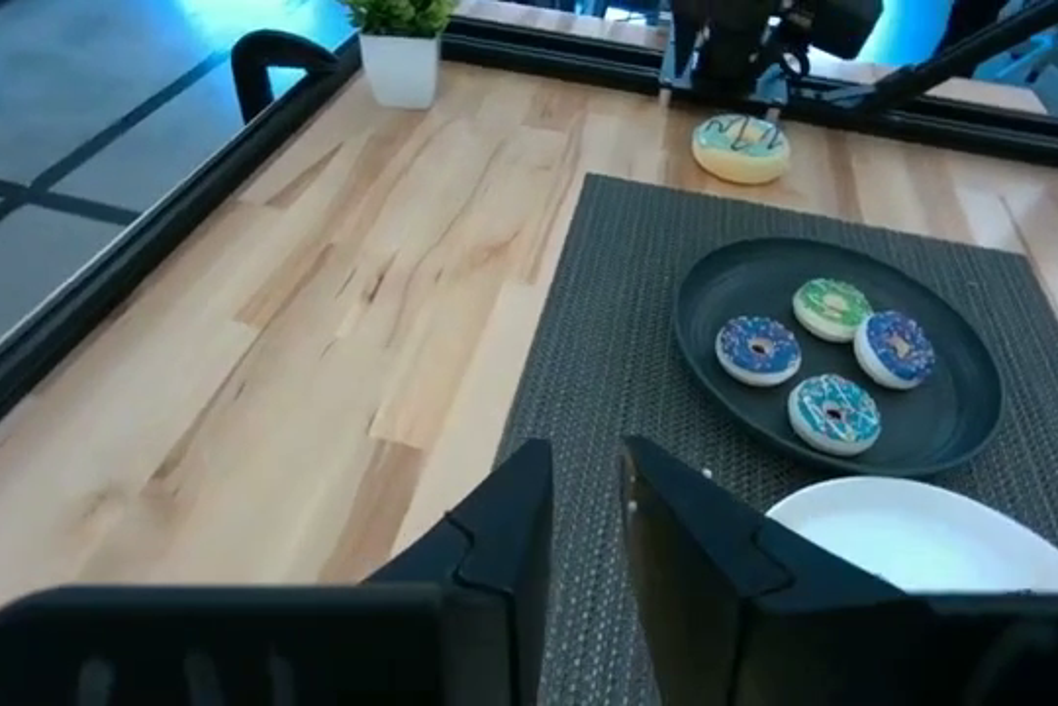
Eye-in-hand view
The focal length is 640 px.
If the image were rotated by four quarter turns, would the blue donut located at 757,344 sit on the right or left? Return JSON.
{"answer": "right"}
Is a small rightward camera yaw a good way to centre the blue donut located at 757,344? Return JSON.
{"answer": "yes"}
